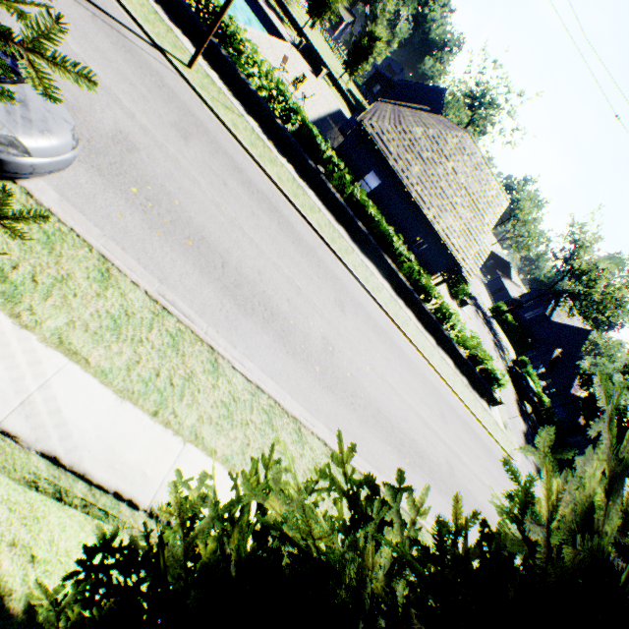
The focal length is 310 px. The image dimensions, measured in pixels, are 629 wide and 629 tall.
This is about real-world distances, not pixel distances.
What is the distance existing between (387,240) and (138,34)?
1365cm

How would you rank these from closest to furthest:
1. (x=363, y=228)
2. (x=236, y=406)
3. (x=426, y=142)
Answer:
1. (x=236, y=406)
2. (x=363, y=228)
3. (x=426, y=142)

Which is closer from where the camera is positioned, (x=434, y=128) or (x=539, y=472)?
(x=434, y=128)

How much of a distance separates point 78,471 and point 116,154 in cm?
699

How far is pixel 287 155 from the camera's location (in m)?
15.9

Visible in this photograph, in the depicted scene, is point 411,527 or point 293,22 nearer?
point 411,527

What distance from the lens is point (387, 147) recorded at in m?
17.6

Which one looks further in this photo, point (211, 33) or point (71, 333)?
point (211, 33)

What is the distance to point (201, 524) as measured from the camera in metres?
1.71

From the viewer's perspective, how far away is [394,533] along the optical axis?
91.5 inches

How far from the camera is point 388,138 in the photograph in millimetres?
17656

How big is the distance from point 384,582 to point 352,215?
16740mm

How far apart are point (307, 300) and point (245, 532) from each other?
8.56 meters

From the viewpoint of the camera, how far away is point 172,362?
6.02m

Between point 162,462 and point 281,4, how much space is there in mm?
50796

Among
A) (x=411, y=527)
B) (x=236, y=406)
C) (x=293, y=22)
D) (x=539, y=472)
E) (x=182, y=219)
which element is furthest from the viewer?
(x=293, y=22)

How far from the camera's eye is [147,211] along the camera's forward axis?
7465 millimetres

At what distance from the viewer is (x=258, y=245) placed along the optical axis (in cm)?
1032

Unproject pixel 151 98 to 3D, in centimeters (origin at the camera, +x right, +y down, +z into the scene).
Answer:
(-502, -666, 970)

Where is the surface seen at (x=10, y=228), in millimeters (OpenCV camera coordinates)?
(-2008, -568, 2076)

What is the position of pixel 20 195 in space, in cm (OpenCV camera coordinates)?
(-503, -204, 538)

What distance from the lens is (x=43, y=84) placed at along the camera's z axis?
1.47 metres

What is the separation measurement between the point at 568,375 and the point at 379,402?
5051 cm
